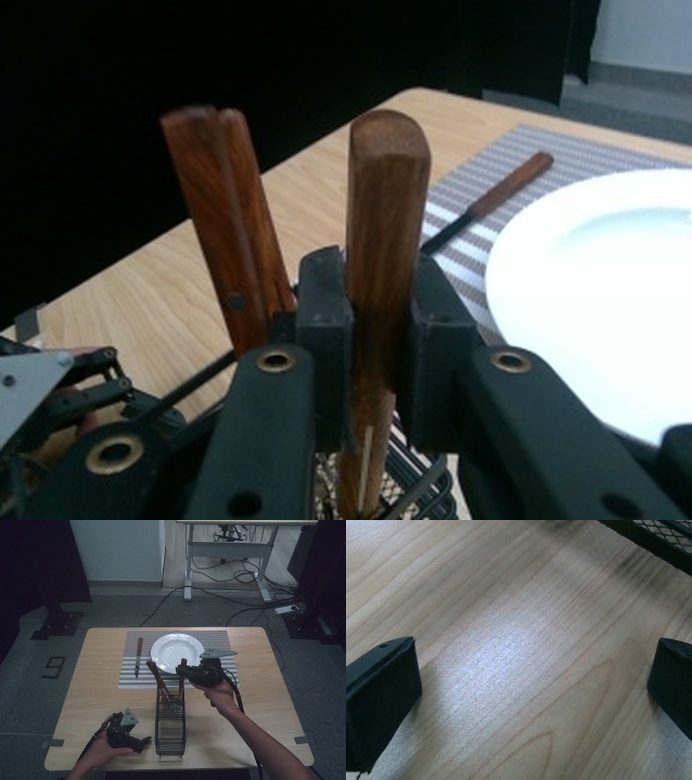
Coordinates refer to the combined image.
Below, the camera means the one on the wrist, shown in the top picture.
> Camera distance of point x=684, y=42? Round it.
Looks like 5 ft.
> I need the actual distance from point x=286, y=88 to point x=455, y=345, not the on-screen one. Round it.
Estimated: 4 ft.
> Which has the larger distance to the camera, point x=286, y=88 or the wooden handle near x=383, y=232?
point x=286, y=88
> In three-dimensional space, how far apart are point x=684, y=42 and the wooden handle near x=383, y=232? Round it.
About 6 ft, straight-line.
